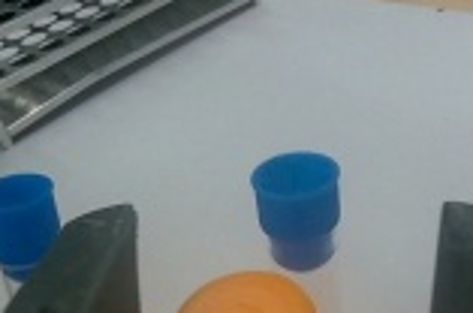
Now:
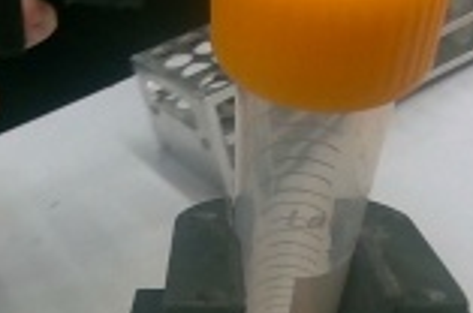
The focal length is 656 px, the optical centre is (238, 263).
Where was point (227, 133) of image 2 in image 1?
out of view
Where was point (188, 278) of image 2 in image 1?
on the gripper
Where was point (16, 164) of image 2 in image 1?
out of view
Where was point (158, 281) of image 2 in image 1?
out of view
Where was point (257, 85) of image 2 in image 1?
moved
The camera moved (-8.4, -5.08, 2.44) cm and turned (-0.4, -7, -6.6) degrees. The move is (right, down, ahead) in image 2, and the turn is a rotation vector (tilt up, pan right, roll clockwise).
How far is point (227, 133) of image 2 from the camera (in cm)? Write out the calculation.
Match in image 1: out of view, so can't triangulate
Depth ≈ 40.8 cm
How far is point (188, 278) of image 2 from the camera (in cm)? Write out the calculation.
Match in image 1: it moves with the camera, so can't triangulate
Depth ≈ 8.3 cm
